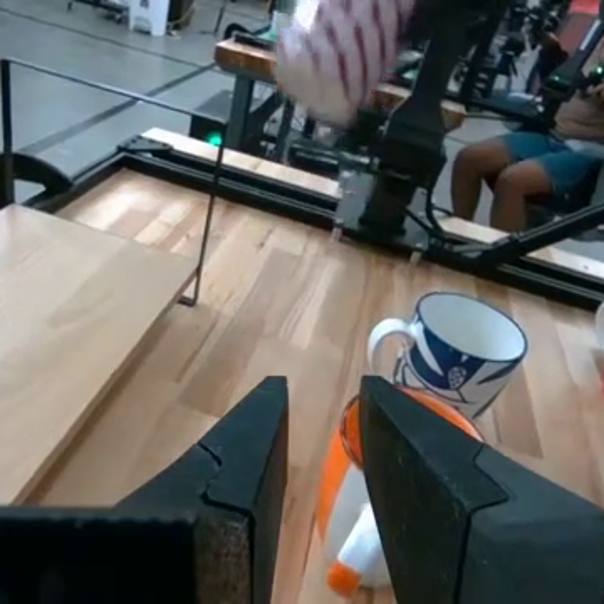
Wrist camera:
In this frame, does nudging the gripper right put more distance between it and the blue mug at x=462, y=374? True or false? False
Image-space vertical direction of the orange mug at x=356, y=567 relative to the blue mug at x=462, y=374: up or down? Down
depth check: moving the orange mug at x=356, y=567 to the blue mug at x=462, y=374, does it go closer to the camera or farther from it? Farther
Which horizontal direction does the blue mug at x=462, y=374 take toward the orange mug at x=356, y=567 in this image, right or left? Left
